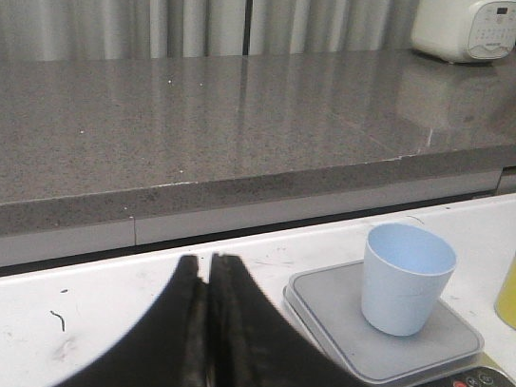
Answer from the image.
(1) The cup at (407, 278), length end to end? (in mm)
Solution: around 102 millimeters
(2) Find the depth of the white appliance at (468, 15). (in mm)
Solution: 1092 millimeters, roughly.
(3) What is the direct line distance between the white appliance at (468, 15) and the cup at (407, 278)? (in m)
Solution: It's about 0.949 meters.
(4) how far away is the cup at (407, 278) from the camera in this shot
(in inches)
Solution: Maybe 15.3 inches.
